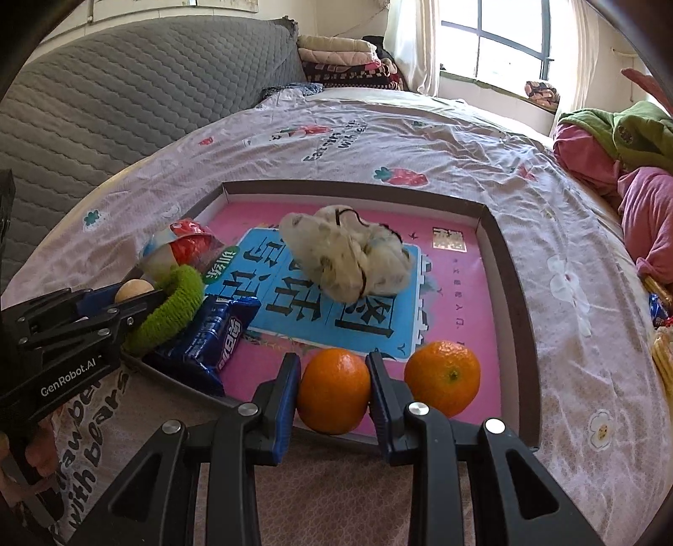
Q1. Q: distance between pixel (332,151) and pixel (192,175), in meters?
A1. 0.241 meters

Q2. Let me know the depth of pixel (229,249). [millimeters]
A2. 232 millimeters

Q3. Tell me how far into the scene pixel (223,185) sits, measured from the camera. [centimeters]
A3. 28.0 centimeters

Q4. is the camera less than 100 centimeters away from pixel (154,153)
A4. yes

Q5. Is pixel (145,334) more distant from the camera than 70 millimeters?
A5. yes

